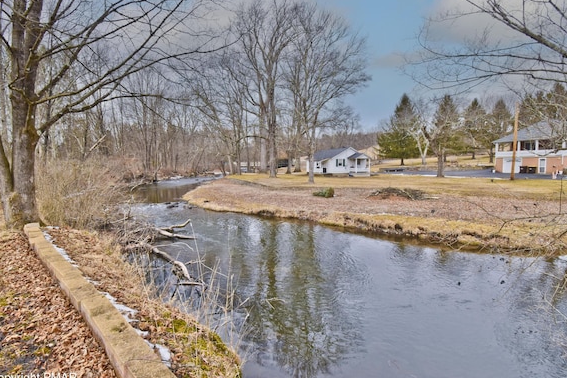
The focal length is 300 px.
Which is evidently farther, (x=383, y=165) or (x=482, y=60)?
(x=383, y=165)

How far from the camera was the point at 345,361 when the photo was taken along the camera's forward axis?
4.59 meters

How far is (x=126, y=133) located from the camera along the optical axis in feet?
128

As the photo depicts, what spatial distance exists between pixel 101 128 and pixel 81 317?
2258 cm

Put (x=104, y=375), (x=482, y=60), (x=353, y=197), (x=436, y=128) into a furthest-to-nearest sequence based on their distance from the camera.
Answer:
(x=436, y=128) > (x=353, y=197) > (x=482, y=60) > (x=104, y=375)

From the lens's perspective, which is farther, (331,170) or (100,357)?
(331,170)

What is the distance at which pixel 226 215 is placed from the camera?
15.3m

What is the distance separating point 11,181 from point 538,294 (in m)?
11.2

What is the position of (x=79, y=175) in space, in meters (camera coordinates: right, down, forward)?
(-6.37, -0.42, 8.98)

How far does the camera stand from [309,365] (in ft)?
14.6

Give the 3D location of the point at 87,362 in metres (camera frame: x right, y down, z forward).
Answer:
(-1.53, 1.35, 2.28)

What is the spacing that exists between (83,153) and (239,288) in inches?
504

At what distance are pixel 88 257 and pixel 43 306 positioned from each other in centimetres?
173

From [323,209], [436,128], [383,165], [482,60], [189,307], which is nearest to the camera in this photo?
[482,60]

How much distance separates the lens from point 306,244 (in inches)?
410

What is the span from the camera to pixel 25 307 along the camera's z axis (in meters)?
3.03

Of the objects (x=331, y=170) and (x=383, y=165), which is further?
(x=383, y=165)

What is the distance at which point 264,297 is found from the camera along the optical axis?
6.46m

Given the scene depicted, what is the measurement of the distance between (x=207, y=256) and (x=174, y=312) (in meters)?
5.36

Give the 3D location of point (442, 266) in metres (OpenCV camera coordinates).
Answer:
(4.42, 2.16, 8.60)

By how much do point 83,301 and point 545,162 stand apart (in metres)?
40.2

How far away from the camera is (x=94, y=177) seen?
31.1 feet

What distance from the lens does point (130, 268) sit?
5197 millimetres
